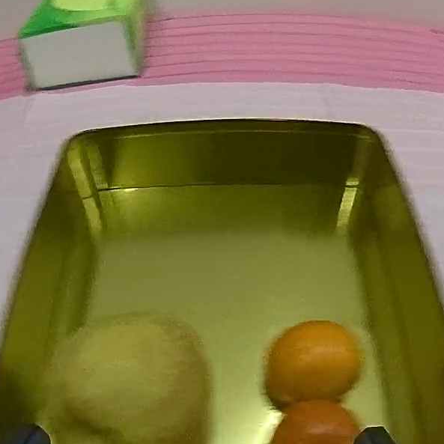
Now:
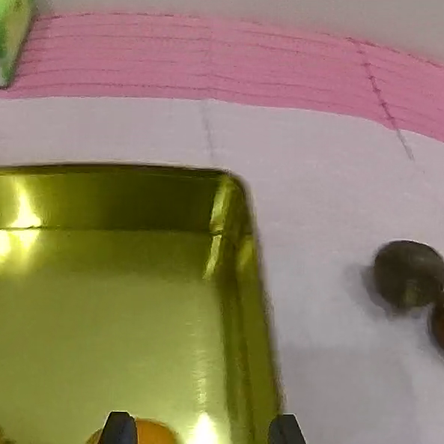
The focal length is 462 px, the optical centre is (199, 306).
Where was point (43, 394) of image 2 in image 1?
[212, 317]
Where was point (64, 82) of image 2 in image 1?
[190, 72]
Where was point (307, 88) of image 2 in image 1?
[404, 72]
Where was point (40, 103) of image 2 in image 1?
[172, 89]
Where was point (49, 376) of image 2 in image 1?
[217, 303]
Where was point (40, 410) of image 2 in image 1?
[210, 331]
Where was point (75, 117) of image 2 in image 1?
[207, 99]
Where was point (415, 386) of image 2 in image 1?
out of view
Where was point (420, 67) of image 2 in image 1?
out of view
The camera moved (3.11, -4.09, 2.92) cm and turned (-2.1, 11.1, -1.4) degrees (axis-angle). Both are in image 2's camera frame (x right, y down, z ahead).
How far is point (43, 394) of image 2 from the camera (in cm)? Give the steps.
In image 1: (212, 317)
Lens distortion: too large to triangulate
Depth ~ 18.9 cm
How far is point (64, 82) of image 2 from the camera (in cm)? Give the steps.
In image 1: (190, 72)
Lens distortion: too large to triangulate
Depth ~ 30.1 cm
